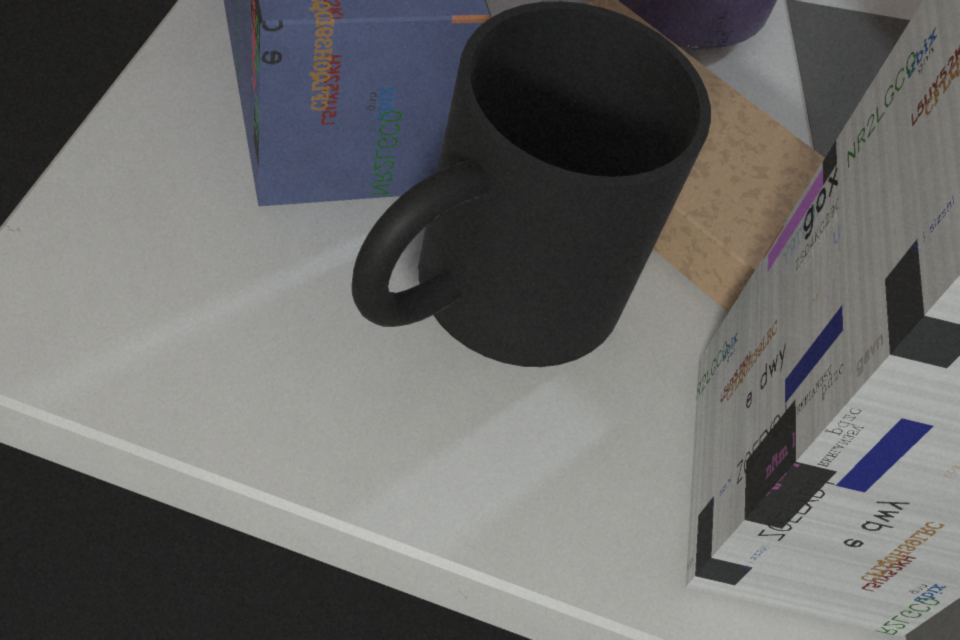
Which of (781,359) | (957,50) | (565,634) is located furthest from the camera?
(565,634)

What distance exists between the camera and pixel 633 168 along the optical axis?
0.337 meters

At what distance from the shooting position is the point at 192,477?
302mm

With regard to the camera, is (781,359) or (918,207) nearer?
(918,207)

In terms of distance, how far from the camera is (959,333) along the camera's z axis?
19.9 cm

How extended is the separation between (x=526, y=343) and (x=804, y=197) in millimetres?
92

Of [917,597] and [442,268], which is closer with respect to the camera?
[917,597]

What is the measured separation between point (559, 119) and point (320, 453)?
12.6 centimetres

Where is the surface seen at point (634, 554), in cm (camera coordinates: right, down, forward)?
(4.3, 6.6, 30.8)

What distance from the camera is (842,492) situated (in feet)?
0.819

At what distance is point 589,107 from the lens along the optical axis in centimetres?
33.4

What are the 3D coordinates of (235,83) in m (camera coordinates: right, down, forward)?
(-0.086, -0.083, 0.385)

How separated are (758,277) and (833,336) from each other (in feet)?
0.226

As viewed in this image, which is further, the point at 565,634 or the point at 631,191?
the point at 565,634

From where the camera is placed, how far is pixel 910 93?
0.227 metres

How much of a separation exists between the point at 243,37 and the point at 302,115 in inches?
1.57

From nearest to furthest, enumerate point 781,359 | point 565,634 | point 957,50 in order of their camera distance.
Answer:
point 957,50
point 781,359
point 565,634

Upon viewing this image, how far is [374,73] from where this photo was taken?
1.044 feet

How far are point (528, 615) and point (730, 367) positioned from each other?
0.090m

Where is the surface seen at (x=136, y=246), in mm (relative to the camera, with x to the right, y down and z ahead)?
(-106, -23, 338)

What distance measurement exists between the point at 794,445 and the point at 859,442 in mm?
17

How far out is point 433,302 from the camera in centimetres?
31.7

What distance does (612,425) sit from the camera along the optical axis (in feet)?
1.087
